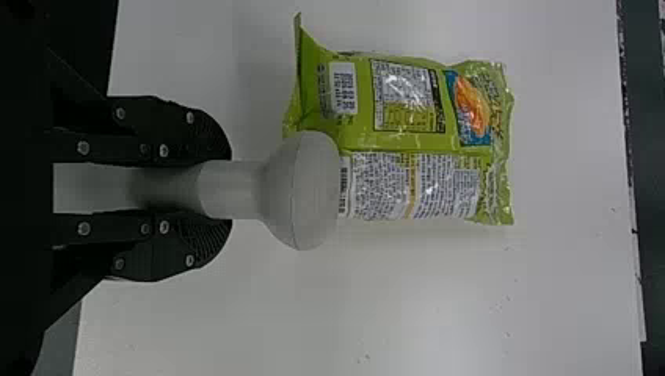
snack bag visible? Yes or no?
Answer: yes
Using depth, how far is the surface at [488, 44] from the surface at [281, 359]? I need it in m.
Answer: about 0.390 meters
